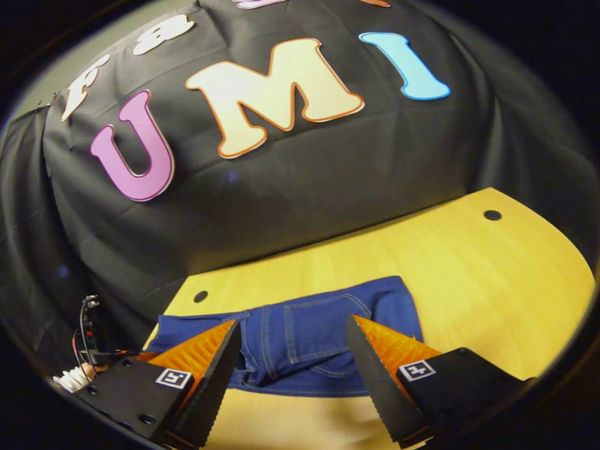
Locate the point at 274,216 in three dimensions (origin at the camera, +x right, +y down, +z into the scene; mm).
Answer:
(-70, -28, 572)

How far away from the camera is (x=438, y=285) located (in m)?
0.329

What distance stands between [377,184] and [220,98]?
47.7cm

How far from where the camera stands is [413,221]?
0.546 m

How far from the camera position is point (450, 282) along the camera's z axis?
1.042 feet

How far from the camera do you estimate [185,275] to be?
0.683 metres

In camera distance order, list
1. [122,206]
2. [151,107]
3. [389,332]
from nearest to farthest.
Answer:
1. [389,332]
2. [151,107]
3. [122,206]

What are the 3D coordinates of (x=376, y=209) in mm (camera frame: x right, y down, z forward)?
(214, -50, 560)

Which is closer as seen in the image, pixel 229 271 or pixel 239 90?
pixel 239 90

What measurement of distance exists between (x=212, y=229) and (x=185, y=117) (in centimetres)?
37.6

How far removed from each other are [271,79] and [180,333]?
784 mm

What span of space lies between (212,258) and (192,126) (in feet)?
1.526

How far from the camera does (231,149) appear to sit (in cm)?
47.3

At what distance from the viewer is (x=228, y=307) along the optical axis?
0.523m

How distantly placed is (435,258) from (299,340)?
1.135 feet

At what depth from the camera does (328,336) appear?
260 mm

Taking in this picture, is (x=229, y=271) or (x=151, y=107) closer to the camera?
(x=151, y=107)

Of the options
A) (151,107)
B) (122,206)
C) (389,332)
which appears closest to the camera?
(389,332)

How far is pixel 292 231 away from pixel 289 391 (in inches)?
18.05

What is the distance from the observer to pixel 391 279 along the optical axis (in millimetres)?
344

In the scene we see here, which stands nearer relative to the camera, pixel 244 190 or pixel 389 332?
pixel 389 332

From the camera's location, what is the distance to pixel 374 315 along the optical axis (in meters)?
0.281

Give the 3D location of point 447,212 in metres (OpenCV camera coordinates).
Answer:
(0.429, -0.044, 0.503)
